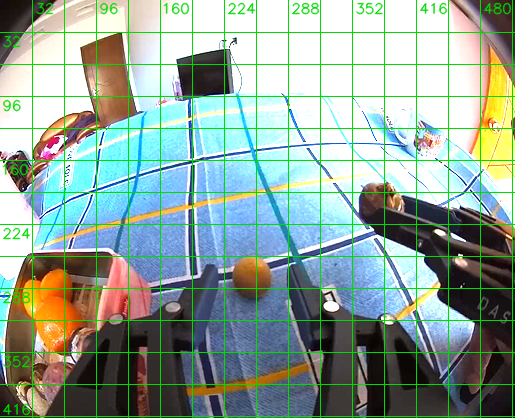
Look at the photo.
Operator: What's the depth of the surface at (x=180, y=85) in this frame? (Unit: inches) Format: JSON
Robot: {"value_in": 61.7}
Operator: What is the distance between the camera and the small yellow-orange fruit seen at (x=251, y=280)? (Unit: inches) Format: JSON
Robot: {"value_in": 4.6}
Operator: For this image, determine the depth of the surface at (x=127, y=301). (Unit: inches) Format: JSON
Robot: {"value_in": 3.7}
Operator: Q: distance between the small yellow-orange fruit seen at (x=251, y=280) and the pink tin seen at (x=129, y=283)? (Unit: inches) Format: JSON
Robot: {"value_in": 3.1}
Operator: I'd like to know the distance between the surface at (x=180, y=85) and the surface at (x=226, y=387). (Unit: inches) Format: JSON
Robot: {"value_in": 86.8}
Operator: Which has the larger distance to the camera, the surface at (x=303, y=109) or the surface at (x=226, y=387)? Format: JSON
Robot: {"value": "surface at (x=303, y=109)"}
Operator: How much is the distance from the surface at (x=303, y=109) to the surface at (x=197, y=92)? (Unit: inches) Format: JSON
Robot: {"value_in": 65.5}
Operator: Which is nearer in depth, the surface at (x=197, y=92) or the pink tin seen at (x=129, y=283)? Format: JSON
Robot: {"value": "pink tin seen at (x=129, y=283)"}
